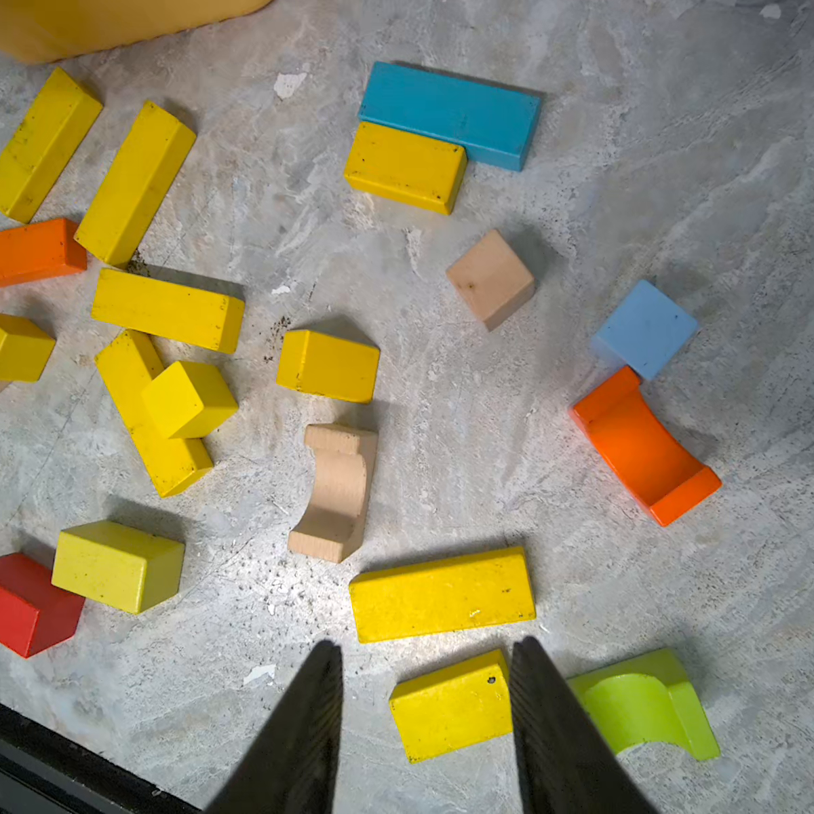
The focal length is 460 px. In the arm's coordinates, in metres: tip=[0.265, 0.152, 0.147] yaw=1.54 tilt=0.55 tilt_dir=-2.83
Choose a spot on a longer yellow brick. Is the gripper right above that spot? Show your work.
Longer yellow brick: pixel (464, 591)
Where the gripper would land: (469, 525)
Error right in the image: about -0.001 m
Error up in the image: about -0.028 m
Image right, in the arm's axes = (cos(yaw), sin(yaw)) = (cos(1.54), sin(1.54)) = (0.031, 1.000)
Image up, in the arm's axes = (-sin(yaw), cos(yaw)) = (-1.000, 0.031)
Move = error right * image right + error up * image up = -0.001 * (0.031, 1.000) + (-0.028) * (-1.000, 0.031) = (0.028, -0.002) m
Target = tip + move = (0.265, 0.152) + (0.028, -0.002) = (0.293, 0.150) m
Distance to move = sqrt(0.028^2 + (-0.002)^2) = 0.028 m
Lined up (within 0.02 m)? 0.028 >= 0.02, so no
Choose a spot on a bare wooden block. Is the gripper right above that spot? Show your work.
Bare wooden block: pixel (492, 278)
Where the gripper would land: (469, 525)
Error right in the image: about 0.013 m
Error up in the image: about 0.110 m
Image right, in the arm's axes = (cos(yaw), sin(yaw)) = (cos(1.54), sin(1.54)) = (0.031, 1.000)
Image up, in the arm's axes = (-sin(yaw), cos(yaw)) = (-1.000, 0.031)
Move = error right * image right + error up * image up = 0.013 * (0.031, 1.000) + 0.110 * (-1.000, 0.031) = (-0.110, 0.016) m
Target = tip + move = (0.265, 0.152) + (-0.110, 0.016) = (0.155, 0.168) m
Distance to move = sqrt((-0.110)^2 + 0.016^2) = 0.111 m
Lined up (within 0.02 m)? 0.111 >= 0.02, so no
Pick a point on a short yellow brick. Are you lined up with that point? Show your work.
Short yellow brick: pixel (121, 566)
Where the gripper would land: (469, 525)
Error right in the image: about -0.183 m
Error up in the image: about -0.024 m
Image right, in the arm's axes = (cos(yaw), sin(yaw)) = (cos(1.54), sin(1.54)) = (0.031, 1.000)
Image up, in the arm's axes = (-sin(yaw), cos(yaw)) = (-1.000, 0.031)
Move = error right * image right + error up * image up = -0.183 * (0.031, 1.000) + (-0.024) * (-1.000, 0.031) = (0.018, -0.184) m
Target = tip + move = (0.265, 0.152) + (0.018, -0.184) = (0.283, -0.032) m
Distance to move = sqrt(0.018^2 + (-0.184)^2) = 0.185 m
Lined up (within 0.02 m)? 0.185 >= 0.02, so no
